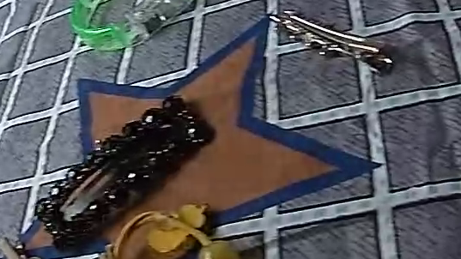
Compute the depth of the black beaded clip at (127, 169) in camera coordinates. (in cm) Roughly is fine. roughly 21 centimetres
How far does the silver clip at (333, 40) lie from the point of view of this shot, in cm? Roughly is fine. roughly 21 centimetres
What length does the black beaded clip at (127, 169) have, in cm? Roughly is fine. roughly 8 centimetres
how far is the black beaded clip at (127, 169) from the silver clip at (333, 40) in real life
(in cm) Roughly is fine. roughly 10 centimetres
